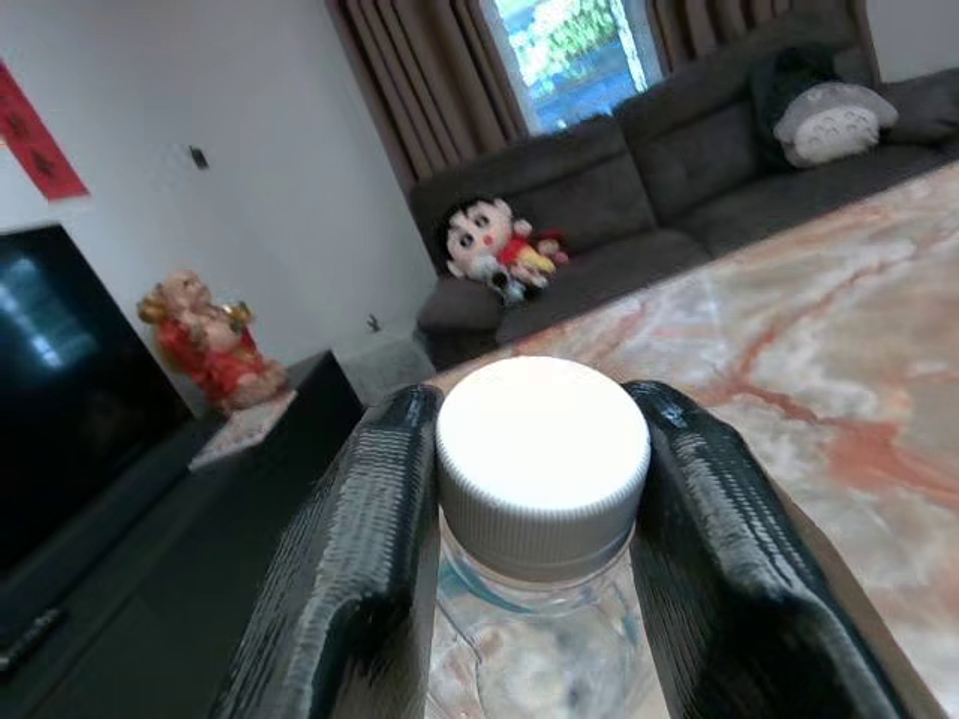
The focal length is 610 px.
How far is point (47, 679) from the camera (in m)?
0.83
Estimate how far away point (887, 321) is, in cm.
45.3
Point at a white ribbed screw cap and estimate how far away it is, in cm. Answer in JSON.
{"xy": [540, 451], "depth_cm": 8.1}
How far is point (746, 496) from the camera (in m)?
0.07
